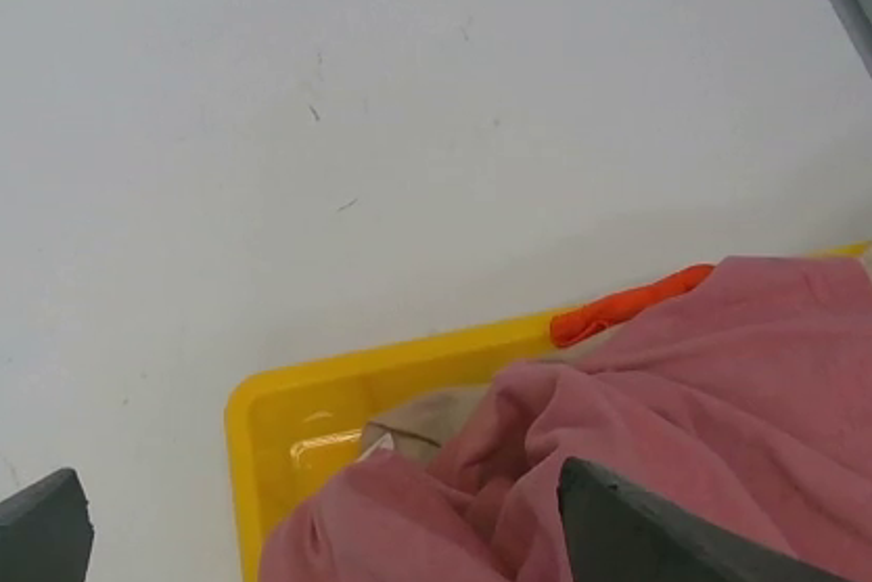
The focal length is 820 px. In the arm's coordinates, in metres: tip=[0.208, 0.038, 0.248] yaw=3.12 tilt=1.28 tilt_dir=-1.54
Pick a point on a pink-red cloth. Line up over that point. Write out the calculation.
Pink-red cloth: pixel (818, 417)
Where the gripper would land: (389, 578)
Offset right in the picture ≈ 0.144 m
Offset up in the picture ≈ 0.051 m
Picture right, in the arm's axes = (cos(yaw), sin(yaw)) = (cos(3.12), sin(3.12)) = (-1.000, 0.022)
Picture up, in the arm's axes = (-sin(yaw), cos(yaw)) = (-0.022, -1.000)
Move = offset right · picture right + offset up · picture up = 0.144 · (-1.000, 0.022) + 0.051 · (-0.022, -1.000) = (-0.145, -0.048) m
Target = tip + move = (0.208, 0.038) + (-0.145, -0.048) = (0.063, -0.010) m
Length of the move = √((-0.145)² + (-0.048)²) = 0.153 m
Lined up to begin with (within 0.02 m)? 0.153 ≥ 0.02, so no
